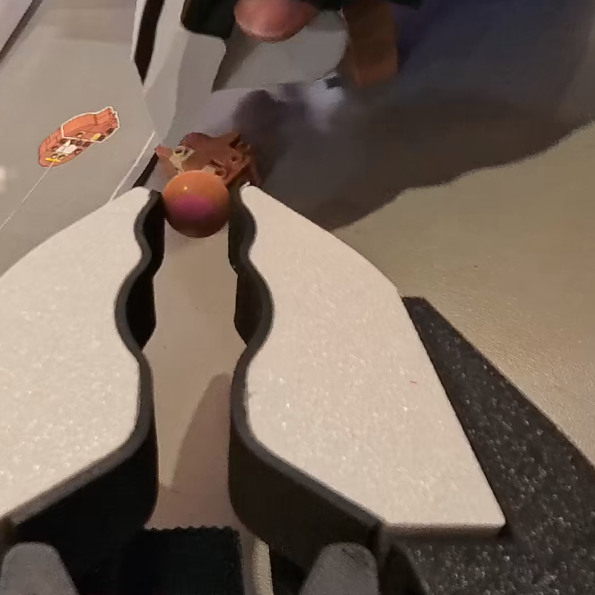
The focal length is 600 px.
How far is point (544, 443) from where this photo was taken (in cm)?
7.9

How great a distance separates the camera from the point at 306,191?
218 millimetres

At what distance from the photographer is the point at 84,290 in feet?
0.297

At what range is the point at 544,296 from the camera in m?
0.184

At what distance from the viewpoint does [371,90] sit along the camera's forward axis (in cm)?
23.7

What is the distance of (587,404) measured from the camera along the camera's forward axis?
168 mm

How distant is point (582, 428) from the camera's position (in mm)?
165

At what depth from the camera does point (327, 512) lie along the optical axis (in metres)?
0.069
